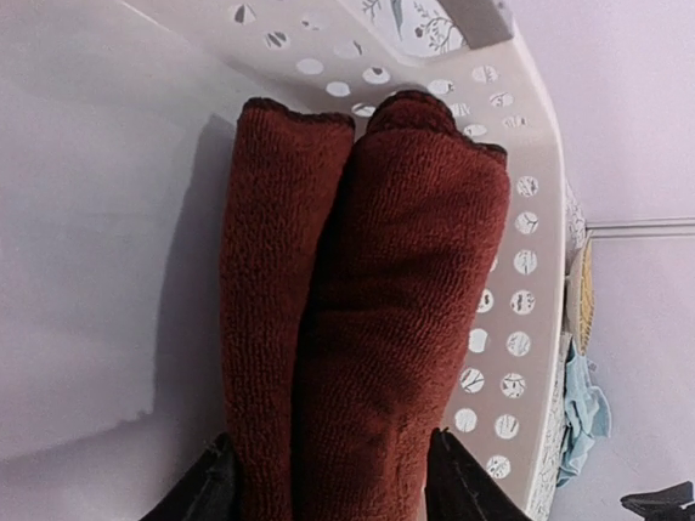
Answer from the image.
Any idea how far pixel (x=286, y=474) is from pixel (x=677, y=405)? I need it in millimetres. Approximately 883 millimeters.
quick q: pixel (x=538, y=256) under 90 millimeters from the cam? no
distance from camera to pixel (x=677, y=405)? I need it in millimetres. Depth: 610 millimeters.
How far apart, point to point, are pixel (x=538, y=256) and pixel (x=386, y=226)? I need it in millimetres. ~68 millimeters
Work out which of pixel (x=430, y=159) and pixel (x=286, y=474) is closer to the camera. Closer: pixel (x=286, y=474)
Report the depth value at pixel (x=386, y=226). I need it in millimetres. Depth: 107 millimeters.
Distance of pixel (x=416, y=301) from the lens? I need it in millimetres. It's 102 millimeters away.
